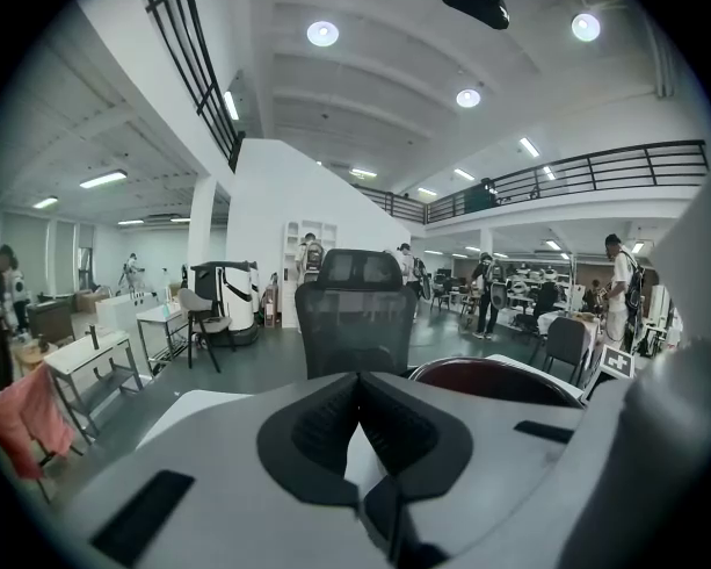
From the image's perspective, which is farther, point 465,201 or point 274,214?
point 465,201

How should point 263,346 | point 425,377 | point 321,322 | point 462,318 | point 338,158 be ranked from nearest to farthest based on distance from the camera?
point 425,377 → point 321,322 → point 263,346 → point 462,318 → point 338,158

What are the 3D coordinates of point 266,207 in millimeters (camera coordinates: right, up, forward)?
(-1704, 1477, 3003)

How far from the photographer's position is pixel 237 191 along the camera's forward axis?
2.82 m

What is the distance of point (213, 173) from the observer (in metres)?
2.00

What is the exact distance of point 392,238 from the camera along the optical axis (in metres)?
4.00

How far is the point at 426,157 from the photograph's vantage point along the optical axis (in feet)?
17.32

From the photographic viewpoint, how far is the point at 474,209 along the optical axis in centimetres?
415.8

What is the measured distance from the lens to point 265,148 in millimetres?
2853

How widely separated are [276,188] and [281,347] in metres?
2.89

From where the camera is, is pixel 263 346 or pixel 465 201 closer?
pixel 263 346

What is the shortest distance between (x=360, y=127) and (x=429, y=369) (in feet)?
22.57

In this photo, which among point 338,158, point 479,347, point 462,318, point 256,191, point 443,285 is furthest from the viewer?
point 338,158

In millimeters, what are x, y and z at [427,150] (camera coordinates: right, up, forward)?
(2561, 4763, 5124)

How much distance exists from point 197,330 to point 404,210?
20.447ft

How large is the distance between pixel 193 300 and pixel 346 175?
23.325 ft

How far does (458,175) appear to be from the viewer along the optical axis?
210.25 inches

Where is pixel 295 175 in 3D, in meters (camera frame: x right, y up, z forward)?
(-1.203, 2.174, 3.101)

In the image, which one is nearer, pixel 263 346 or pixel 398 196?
pixel 263 346

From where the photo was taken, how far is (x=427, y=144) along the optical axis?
16.520ft

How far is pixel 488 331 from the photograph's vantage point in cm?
280.1

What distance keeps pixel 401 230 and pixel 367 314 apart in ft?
12.59

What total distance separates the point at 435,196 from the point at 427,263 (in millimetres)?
2760
